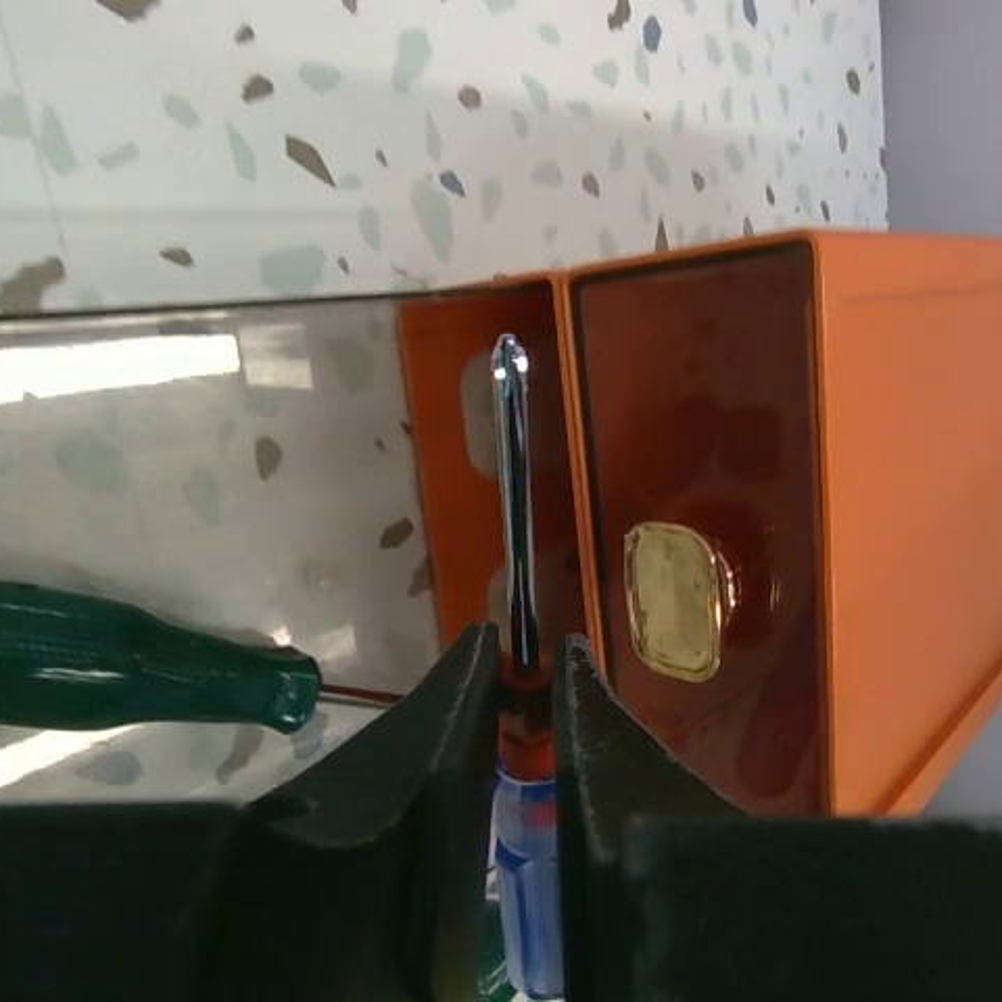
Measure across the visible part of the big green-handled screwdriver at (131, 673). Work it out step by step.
Actual size ≈ 2.6 cm
Endpoints: (125, 723), (139, 609)
Apparent size = √((139 − 125)² + (723 − 609)²) = 115 px
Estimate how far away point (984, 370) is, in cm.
25.8
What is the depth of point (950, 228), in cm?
58.0
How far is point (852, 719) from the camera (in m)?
0.201
